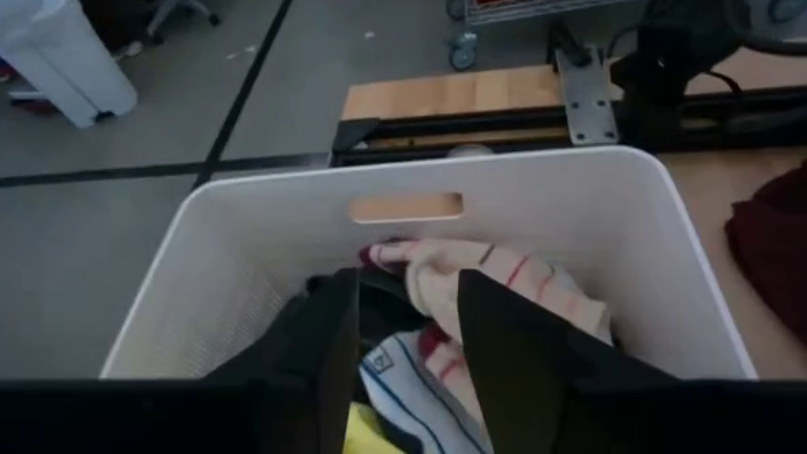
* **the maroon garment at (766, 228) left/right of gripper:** right
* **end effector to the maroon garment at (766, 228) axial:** 27 centimetres
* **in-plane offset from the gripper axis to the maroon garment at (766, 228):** right: 34 centimetres; down: 9 centimetres
